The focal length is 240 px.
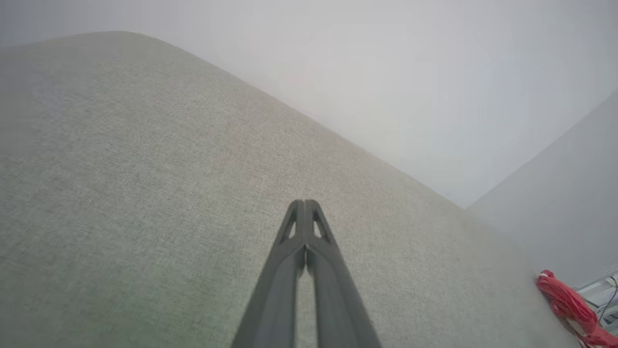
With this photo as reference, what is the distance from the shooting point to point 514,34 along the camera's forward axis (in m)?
0.485

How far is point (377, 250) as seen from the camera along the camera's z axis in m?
0.254

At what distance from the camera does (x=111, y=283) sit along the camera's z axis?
0.132 m

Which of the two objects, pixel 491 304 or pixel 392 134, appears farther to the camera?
pixel 392 134

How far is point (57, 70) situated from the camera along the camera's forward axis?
0.228m

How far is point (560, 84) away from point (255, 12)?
74.9 centimetres

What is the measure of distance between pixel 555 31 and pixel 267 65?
649 mm

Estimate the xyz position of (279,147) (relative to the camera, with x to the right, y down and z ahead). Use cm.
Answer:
(-3.6, -2.5, 30.7)

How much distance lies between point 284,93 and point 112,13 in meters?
0.421

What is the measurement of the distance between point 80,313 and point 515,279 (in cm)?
53.1

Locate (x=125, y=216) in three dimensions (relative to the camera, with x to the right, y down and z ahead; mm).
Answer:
(-126, 35, 160)

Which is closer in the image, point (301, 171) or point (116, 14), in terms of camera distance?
point (301, 171)

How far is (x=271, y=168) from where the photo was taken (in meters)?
0.266

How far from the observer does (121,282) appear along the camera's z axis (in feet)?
0.444

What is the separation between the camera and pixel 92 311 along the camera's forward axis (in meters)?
0.120

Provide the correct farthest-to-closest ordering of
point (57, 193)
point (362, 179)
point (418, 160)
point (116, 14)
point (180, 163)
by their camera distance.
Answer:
point (418, 160)
point (116, 14)
point (362, 179)
point (180, 163)
point (57, 193)

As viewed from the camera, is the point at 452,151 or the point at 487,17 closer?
the point at 487,17

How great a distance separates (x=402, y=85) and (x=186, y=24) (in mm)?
535

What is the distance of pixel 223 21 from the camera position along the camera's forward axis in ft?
1.736

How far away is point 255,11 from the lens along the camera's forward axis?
0.516 meters

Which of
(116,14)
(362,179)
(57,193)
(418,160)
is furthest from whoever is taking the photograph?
(418,160)

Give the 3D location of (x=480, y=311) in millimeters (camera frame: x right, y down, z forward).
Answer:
(207, 174, 269)

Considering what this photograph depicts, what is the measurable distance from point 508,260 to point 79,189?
58.9 centimetres
